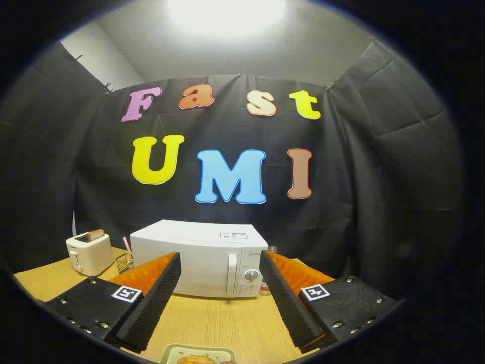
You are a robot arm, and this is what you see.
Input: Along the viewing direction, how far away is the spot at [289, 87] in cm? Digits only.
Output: 93.5
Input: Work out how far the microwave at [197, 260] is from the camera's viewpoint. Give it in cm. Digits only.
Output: 37.4
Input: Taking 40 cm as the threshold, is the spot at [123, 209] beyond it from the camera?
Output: yes
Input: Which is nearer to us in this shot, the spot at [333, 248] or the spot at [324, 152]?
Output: spot at [333, 248]
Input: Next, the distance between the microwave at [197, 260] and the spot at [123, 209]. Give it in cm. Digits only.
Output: 65.0
